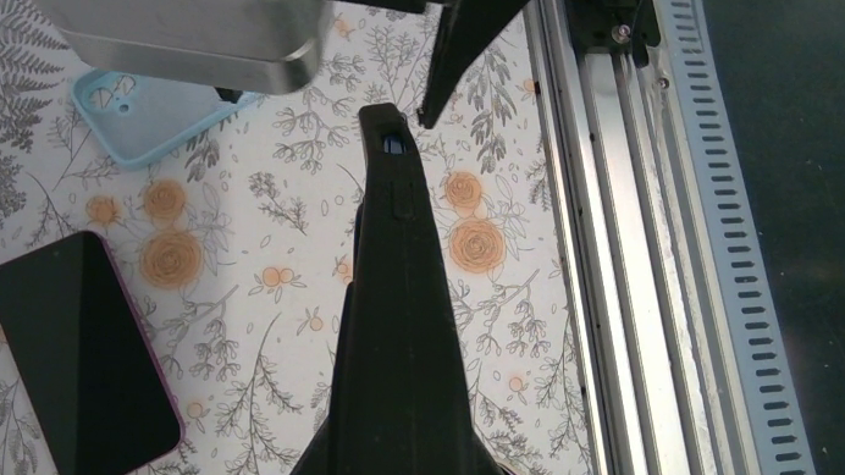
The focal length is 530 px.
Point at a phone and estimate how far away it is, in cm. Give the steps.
Location: (76, 338)
Edge pixels: (39, 248), (129, 471)
Span in pixels = √((129 - 39)² + (471 - 248)²) = 240 px
True span ≈ 14.5 cm
Depth = focal length × true span / span in pixels = 530 × 14.5 / 240 = 32.0 cm
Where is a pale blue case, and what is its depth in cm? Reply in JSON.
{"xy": [144, 112], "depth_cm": 35.8}
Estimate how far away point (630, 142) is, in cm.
40.4
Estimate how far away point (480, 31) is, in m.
0.140
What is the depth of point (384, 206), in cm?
9.7
